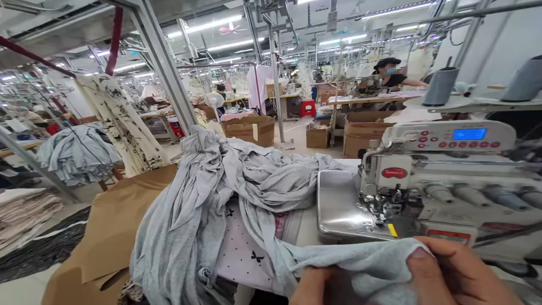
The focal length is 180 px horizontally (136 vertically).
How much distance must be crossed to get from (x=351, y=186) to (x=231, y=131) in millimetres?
1914

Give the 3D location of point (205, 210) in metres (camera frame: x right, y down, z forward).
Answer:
(-0.178, 0.206, 0.468)

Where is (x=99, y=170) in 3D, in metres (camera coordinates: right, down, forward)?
(-1.615, 0.217, 1.517)

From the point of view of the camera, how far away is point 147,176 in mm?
701

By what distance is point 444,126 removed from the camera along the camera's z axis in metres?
0.323

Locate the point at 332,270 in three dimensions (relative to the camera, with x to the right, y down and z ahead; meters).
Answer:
(0.079, 0.204, 0.245)

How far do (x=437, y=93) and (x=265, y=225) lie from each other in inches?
23.70

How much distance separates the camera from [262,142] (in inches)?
88.89

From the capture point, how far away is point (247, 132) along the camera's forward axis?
2079 millimetres

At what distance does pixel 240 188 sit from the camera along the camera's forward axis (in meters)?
0.476

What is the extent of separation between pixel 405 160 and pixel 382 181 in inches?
2.15

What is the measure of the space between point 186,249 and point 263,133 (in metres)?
1.936

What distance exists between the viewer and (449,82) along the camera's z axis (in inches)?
17.83

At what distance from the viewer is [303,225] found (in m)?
0.443

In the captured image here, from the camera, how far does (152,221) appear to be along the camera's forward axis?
1.326 ft

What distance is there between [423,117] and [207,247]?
91.86 inches

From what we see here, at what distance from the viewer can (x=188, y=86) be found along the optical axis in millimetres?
5102

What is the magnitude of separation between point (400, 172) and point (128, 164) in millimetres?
759
